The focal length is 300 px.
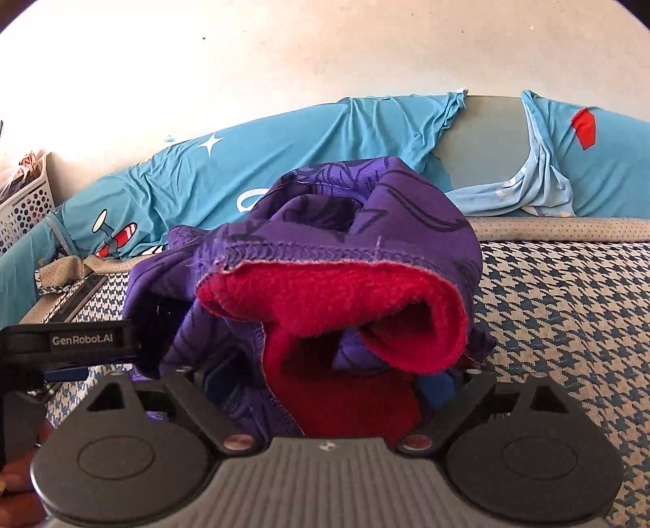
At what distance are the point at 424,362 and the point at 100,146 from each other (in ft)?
2.546

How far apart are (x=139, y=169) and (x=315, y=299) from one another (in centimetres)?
54.2

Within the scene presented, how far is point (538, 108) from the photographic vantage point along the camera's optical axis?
0.903 ft

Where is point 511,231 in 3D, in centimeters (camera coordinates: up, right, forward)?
(6.1, 22.4, 31.5)

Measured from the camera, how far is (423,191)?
129 millimetres

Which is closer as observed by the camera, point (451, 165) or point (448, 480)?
point (448, 480)

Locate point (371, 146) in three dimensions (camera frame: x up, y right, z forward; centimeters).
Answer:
(16.8, 5.6, 34.7)

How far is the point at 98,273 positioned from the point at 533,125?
0.818m

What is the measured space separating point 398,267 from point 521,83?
47.2 cm

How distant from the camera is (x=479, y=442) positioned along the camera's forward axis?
0.170ft

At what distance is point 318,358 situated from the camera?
142 mm

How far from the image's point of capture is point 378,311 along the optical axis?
0.251 feet

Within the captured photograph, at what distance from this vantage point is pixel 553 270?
265 millimetres

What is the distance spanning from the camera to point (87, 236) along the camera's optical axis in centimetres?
53.2

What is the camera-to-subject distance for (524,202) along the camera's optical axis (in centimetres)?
30.9

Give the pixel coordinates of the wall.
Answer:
(284,73)

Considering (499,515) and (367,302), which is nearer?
(499,515)

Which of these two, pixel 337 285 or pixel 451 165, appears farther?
pixel 451 165
